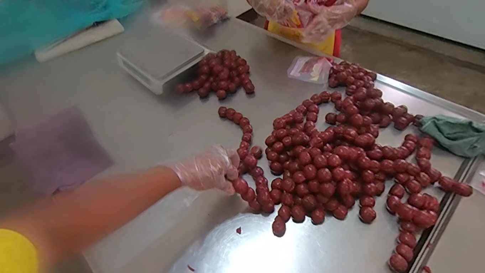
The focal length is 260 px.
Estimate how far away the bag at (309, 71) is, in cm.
107.3
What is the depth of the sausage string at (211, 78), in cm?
104.7
